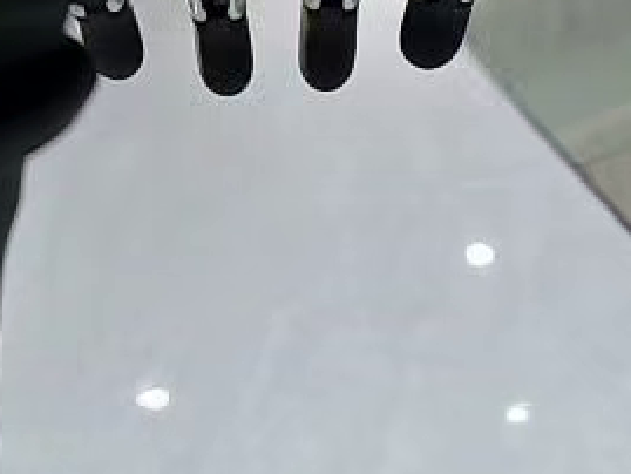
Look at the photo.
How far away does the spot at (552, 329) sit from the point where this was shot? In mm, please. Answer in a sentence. The z-distance from the camera to the spot at (552, 329) is 673 millimetres.
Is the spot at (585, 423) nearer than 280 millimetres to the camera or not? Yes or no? no
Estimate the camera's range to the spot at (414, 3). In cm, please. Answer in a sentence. In this image, the depth of the spot at (414, 3) is roughly 17.1 centimetres.
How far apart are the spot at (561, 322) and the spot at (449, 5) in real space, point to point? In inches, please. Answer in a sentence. The direct distance between the spot at (561, 322) and the spot at (449, 5) works out to 21.9 inches.
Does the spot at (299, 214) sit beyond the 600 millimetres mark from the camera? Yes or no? yes
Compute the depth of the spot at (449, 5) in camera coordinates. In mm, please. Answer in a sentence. The spot at (449, 5) sits 167 millimetres from the camera.
